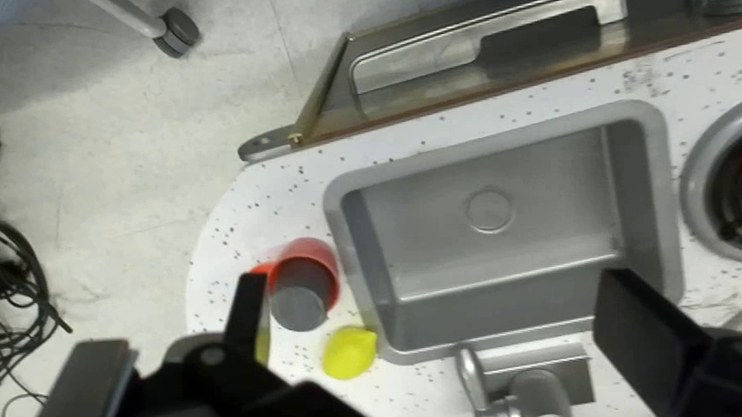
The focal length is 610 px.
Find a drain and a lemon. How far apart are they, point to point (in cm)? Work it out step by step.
Drain: at (489, 211), depth: about 53.0 cm
Lemon: at (349, 353), depth: about 50.2 cm
Offset in the image plane: about 17.1 cm
Depth offset = 53.0 - 50.2 = 2.8 cm
Distance = sqrt(offset in the image plane^2 + depth offset^2) = sqrt(17.1^2 + 2.8^2) = 17.3 cm
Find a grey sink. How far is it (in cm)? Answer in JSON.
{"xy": [547, 215], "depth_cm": 52.3}
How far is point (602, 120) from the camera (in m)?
0.419
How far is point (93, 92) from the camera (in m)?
1.025
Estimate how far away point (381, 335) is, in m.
0.524
